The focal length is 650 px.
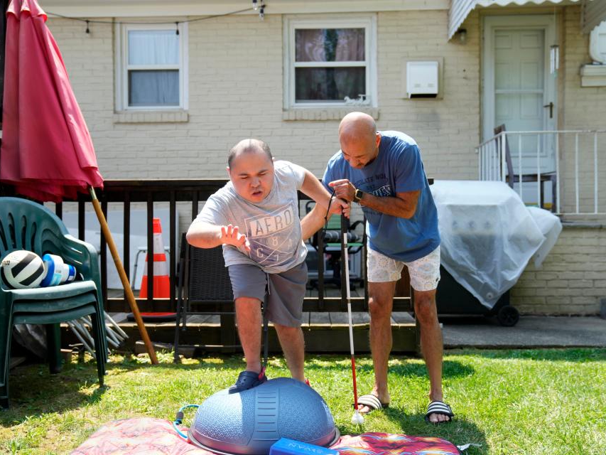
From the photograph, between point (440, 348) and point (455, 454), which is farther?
point (440, 348)

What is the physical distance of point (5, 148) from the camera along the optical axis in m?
4.67

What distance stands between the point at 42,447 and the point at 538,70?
320 inches

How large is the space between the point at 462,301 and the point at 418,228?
346 cm

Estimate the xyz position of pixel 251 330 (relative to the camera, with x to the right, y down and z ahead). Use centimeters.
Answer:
(-25, 51, 321)

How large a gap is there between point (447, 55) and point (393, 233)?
228 inches

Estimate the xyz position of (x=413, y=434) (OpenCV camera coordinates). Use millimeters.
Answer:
(557, 1038, 3263)

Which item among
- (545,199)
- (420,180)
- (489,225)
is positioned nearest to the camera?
(420,180)

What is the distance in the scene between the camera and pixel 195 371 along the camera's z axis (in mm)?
4590

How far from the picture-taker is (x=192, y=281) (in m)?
5.14

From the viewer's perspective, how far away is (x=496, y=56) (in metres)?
9.00

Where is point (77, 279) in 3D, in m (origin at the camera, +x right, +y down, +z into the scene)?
(-1.59, 0.37, 4.54)

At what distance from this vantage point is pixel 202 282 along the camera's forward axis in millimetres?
5140

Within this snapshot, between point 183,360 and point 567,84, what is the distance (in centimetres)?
638

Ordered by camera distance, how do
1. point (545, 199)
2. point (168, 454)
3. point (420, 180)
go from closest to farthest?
point (168, 454) < point (420, 180) < point (545, 199)

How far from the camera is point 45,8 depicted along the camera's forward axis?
861cm

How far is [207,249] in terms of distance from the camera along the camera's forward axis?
5168mm

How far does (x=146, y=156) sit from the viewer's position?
8.77m

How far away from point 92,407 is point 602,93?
302 inches

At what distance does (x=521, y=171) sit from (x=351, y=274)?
2.46 meters

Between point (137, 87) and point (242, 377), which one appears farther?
point (137, 87)

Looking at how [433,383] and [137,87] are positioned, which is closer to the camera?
[433,383]

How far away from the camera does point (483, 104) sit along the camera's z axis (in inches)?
350
